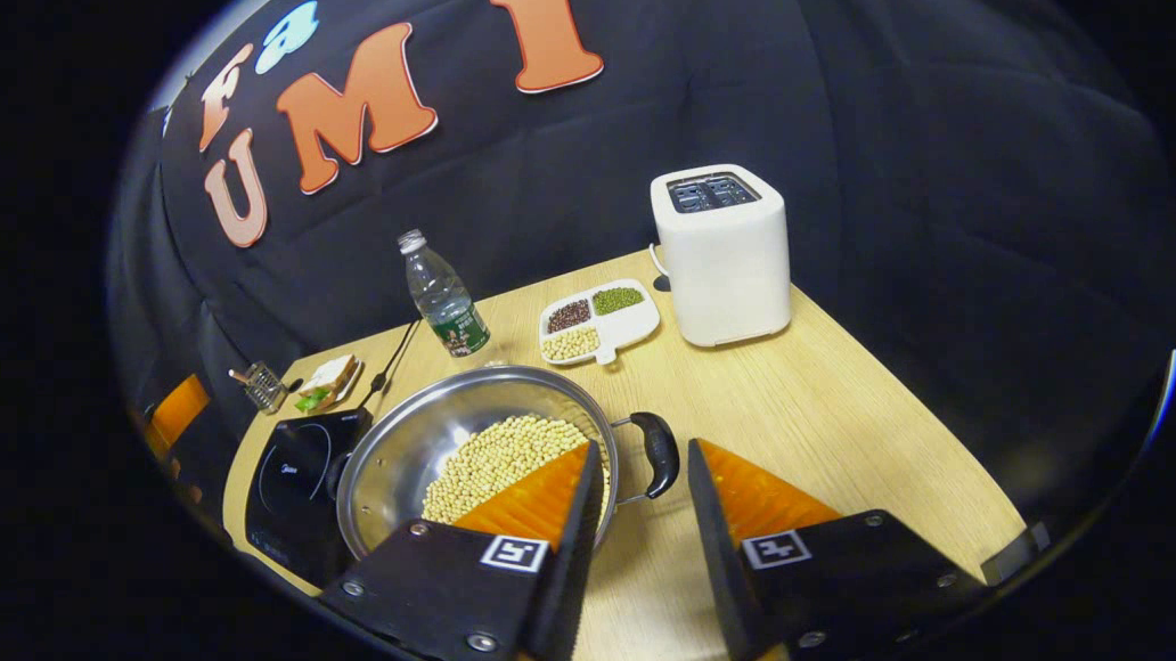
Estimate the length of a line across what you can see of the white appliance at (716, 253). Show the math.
Real size ≈ 11.7 cm
Edges: (663, 264), (786, 240)
Apparent size = √((786 - 663)² + (264 - 240)²) = 125 px
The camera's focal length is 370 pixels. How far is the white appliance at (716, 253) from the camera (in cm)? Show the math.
Depth = focal length × real size / apparent size = 370 × 11.7 / 125 = 34.6 cm
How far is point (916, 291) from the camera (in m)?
0.59
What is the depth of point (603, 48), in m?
0.54
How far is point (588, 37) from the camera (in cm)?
52.2
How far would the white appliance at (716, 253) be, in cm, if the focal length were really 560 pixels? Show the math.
Depth = focal length × real size / apparent size = 560 × 11.7 / 125 = 52.4 cm
